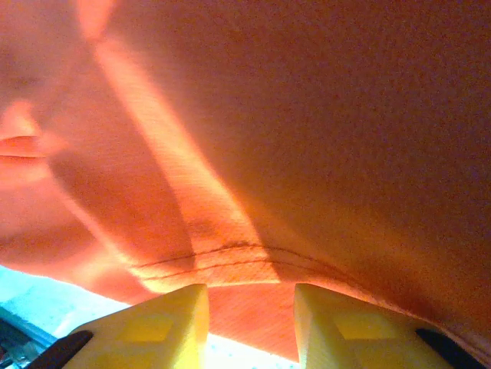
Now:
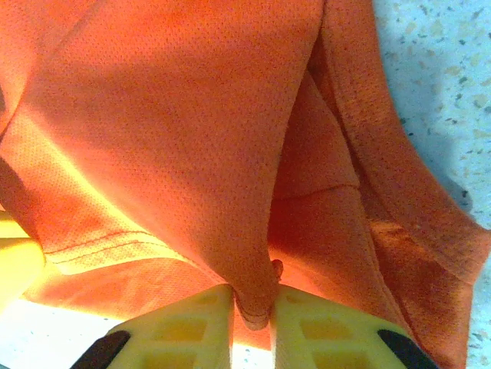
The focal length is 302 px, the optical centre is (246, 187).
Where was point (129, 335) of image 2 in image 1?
on the gripper
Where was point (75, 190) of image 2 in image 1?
[188, 179]
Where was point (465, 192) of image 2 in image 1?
out of view
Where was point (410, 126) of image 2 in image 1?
out of view
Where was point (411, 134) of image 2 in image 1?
out of view
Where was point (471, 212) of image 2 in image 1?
out of view
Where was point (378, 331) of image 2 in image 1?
on the gripper
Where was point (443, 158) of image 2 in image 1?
out of view
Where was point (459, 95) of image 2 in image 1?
out of view
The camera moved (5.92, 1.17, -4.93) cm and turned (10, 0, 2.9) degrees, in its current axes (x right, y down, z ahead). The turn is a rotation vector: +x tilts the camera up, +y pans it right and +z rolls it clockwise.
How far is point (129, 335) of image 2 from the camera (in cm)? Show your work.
Same point in image 1: it moves with the camera, so can't triangulate
Depth ≈ 6.2 cm
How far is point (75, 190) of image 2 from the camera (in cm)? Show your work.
Same point in image 1: (188, 179)
Lens distortion: small
With the camera's turn undone = (188, 179) rotated by (-10, 0, -2.9) degrees = (188, 235)
Shift in x = 188 - 75 = 113 px
Pixels from centre = 188 - 246 = -58 px
Depth = (focal length × move right - pixels from centre × move ahead) / shift = (302 × 5.92 - (-58) × (-4.93)) / 113 = (1787.84 - 285.94) / 113 = 1501.9 / 113 = 13.3 cm
